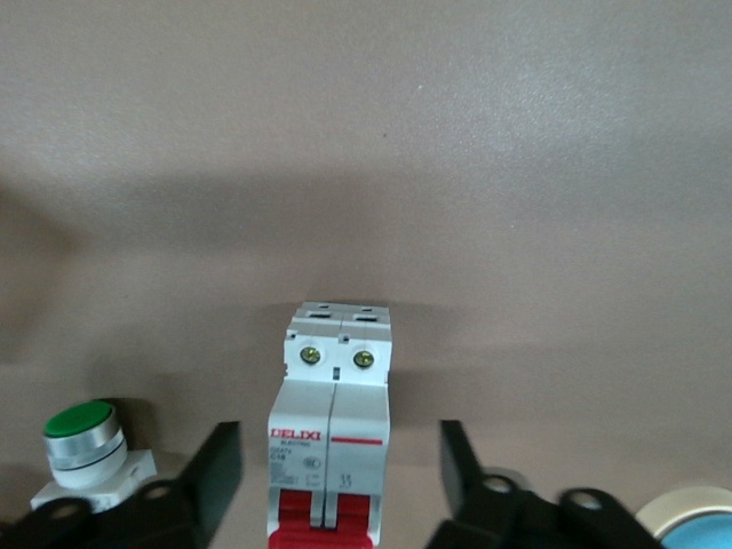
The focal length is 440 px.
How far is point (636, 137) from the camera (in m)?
0.169
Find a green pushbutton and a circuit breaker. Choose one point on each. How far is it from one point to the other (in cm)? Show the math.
Green pushbutton: at (82, 442), depth ≈ 17.9 cm
Circuit breaker: at (335, 429), depth ≈ 13.2 cm
Gap in the image plane ≈ 10.9 cm
Depth gap = 17.9 - 13.2 = 4.7 cm
Distance = √(gap in the image plane² + depth gap²) = √(10.9² + 4.7²) = 11.9 cm
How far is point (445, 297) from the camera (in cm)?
18.6
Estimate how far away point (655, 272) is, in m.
0.182
